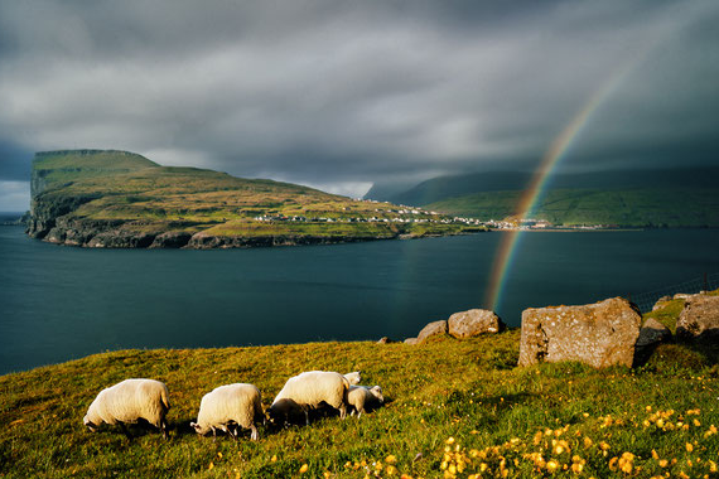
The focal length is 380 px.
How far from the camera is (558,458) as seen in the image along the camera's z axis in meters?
5.74

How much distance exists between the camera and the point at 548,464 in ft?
17.1

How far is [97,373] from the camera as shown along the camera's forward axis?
22.2m

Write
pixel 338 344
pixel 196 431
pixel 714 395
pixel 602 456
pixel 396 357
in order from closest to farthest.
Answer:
1. pixel 602 456
2. pixel 714 395
3. pixel 196 431
4. pixel 396 357
5. pixel 338 344

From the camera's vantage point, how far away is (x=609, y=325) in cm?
1355

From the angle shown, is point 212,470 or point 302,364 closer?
point 212,470

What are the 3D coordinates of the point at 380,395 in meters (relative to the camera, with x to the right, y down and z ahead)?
(0.74, 5.35, 12.80)

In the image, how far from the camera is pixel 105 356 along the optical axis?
2581 centimetres

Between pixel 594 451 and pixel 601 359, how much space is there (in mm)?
9022

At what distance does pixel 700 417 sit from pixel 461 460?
5.05m

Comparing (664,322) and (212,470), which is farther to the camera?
(664,322)

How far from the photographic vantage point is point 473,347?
2163 centimetres

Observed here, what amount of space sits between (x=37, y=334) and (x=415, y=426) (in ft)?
319

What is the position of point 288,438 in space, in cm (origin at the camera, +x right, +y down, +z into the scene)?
(-184, 527, 1000)

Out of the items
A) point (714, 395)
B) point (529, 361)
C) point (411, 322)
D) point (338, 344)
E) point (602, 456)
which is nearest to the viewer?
point (602, 456)

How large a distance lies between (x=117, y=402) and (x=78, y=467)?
94.5 inches

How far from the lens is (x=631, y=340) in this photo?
12916 millimetres

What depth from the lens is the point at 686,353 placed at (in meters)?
13.1

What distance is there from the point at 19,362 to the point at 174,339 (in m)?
23.5

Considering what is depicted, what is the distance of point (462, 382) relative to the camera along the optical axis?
41.1ft

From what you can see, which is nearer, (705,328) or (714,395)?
(714,395)

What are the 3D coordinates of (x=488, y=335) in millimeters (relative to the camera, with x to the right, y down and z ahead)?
(8370, 6322, 24025)

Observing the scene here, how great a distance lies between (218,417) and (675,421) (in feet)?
36.2
